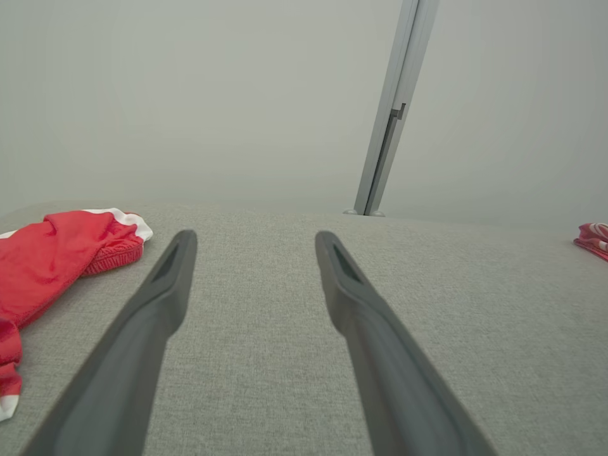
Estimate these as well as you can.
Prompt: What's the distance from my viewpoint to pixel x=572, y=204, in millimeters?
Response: About 845mm from the camera.

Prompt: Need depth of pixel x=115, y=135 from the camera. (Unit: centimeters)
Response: Roughly 66.1cm.

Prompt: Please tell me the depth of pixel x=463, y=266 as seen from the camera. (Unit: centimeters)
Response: Somewhere near 38.0cm.

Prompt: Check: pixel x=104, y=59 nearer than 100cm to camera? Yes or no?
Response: Yes.

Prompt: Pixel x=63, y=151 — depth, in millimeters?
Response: About 667mm.

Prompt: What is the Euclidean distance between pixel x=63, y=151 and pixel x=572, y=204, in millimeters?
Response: I'd say 1272mm.

